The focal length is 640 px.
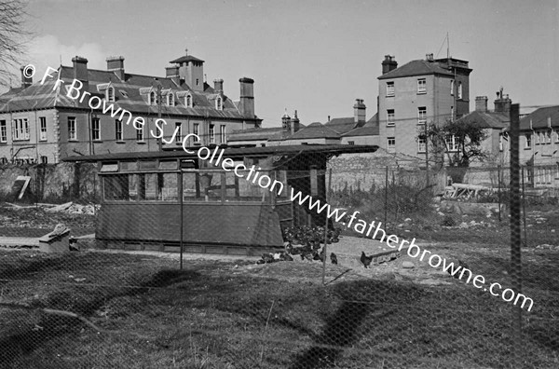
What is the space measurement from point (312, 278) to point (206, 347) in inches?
190

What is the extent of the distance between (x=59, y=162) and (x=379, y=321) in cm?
4052

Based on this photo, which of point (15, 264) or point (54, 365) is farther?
point (15, 264)

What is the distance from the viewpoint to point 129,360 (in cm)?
728

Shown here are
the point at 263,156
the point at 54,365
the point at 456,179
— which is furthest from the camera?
the point at 456,179

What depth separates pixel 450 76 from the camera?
50938mm

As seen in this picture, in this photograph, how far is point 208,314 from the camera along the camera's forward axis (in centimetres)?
912

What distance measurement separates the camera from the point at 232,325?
849 centimetres

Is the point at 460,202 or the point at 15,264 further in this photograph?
the point at 460,202

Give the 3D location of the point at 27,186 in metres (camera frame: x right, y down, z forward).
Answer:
(-15.47, 0.14, 39.47)

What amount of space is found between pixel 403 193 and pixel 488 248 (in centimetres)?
942

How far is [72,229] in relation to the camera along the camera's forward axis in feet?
76.8

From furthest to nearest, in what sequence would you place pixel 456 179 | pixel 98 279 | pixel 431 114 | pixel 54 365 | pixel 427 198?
pixel 431 114 > pixel 456 179 > pixel 427 198 > pixel 98 279 > pixel 54 365

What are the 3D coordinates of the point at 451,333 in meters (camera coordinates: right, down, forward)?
(2.11, 1.82, 7.89)

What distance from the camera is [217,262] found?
14539 millimetres

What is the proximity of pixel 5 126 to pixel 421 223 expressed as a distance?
39651 millimetres

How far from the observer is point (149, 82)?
59438 mm

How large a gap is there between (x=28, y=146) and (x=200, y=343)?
1802 inches

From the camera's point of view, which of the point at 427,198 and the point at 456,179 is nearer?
the point at 427,198

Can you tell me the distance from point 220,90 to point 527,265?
56712mm

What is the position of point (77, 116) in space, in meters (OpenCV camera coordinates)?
(-15.84, -5.30, 50.47)

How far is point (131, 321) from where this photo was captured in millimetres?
8852

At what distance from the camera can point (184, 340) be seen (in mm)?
7770
